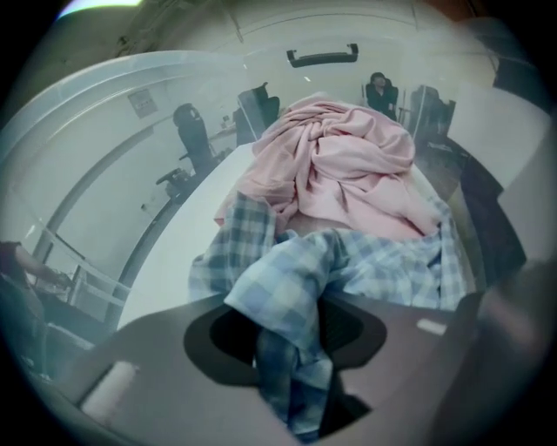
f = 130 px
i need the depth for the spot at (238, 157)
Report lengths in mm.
425 mm

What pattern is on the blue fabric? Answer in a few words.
A checked pattern

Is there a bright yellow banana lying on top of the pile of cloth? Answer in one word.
No

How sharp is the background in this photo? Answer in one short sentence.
The background looks hazy and somewhat blurry.

